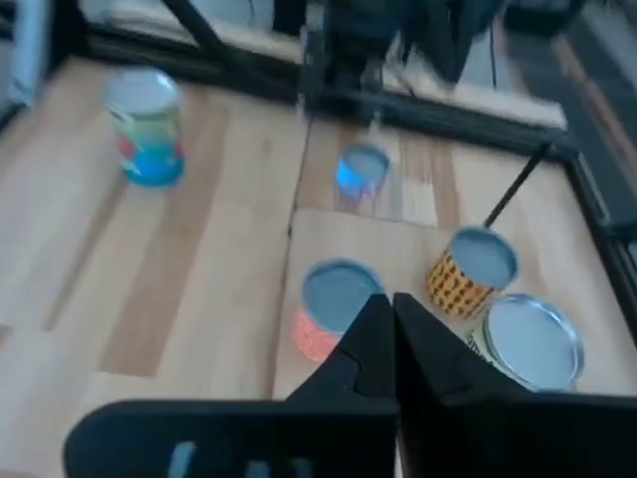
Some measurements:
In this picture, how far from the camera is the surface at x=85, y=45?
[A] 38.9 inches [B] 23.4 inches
B
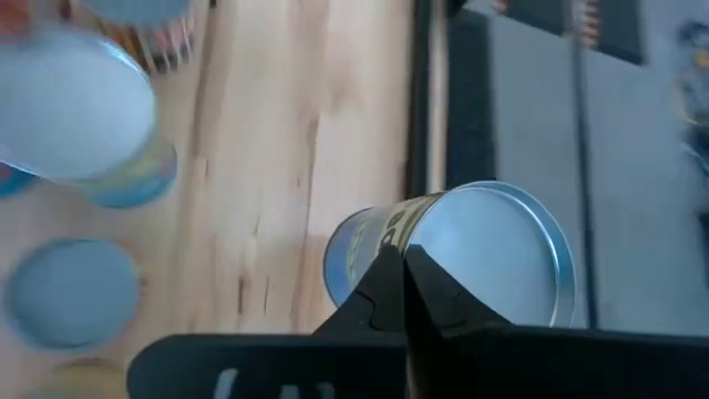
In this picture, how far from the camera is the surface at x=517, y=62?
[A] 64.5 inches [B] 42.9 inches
A
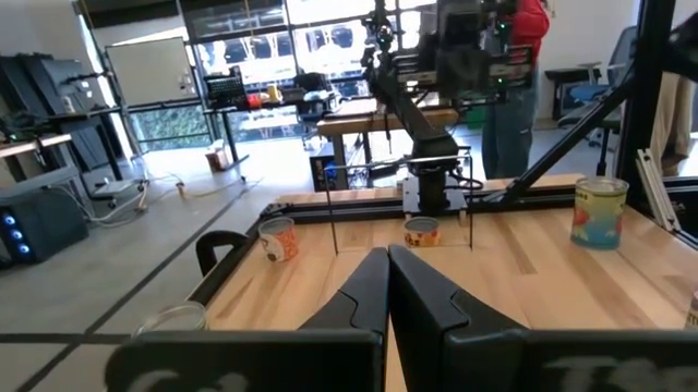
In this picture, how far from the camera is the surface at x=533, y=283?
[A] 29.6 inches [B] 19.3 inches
B
